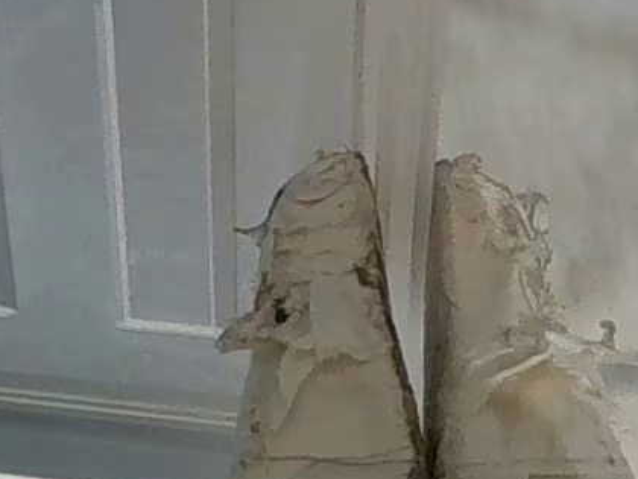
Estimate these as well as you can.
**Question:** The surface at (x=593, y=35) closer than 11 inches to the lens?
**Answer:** no

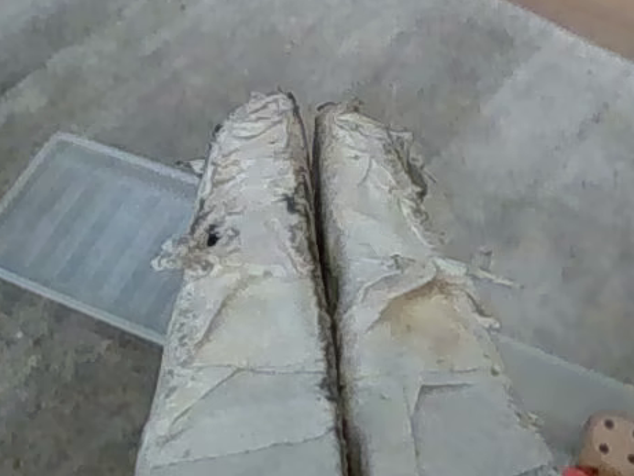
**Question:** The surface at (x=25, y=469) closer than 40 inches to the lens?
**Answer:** yes

